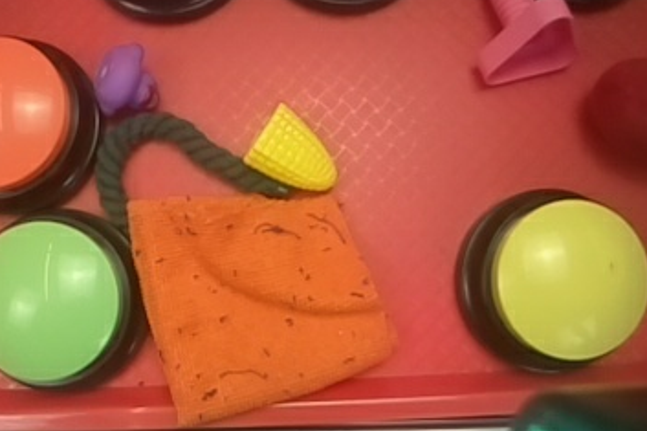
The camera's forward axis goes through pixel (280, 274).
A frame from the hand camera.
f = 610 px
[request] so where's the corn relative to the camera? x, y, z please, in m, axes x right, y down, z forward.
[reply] (0.005, -0.056, 0.272)
